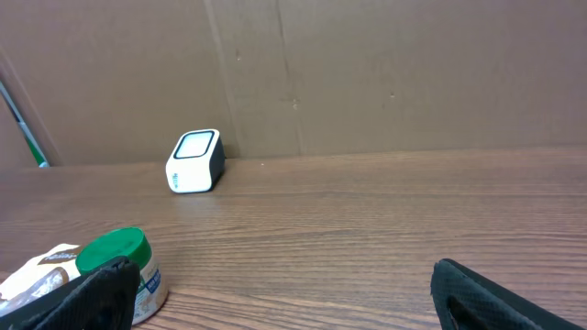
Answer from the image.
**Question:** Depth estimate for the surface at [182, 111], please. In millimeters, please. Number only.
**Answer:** 707

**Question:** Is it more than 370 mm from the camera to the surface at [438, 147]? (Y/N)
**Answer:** Y.

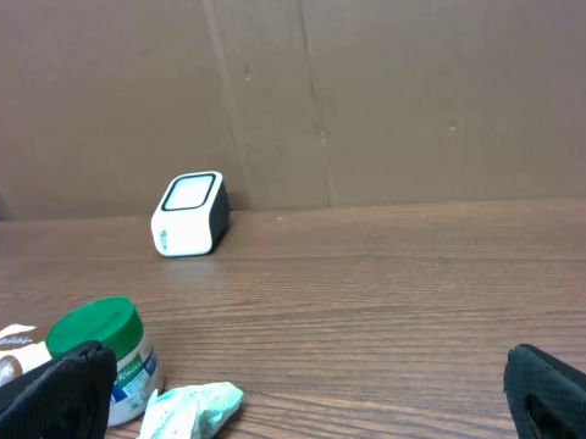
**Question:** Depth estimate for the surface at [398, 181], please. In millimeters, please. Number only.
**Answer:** 616

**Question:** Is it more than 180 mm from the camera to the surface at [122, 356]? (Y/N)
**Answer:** Y.

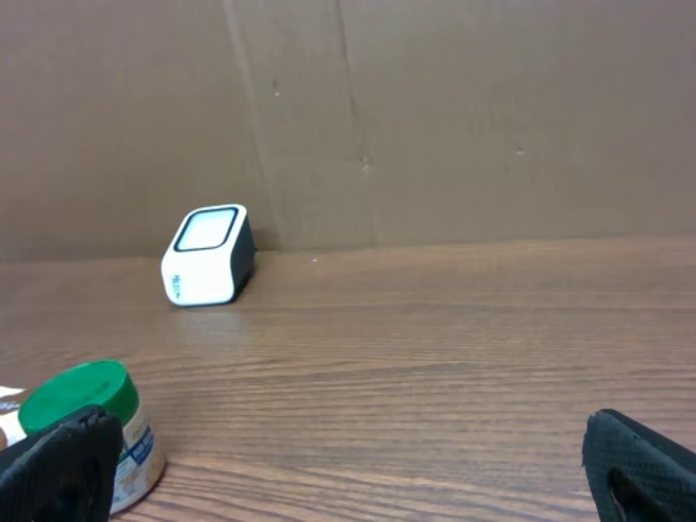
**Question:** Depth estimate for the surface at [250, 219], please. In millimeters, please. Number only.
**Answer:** 715

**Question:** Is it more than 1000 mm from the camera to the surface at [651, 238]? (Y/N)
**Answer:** N.

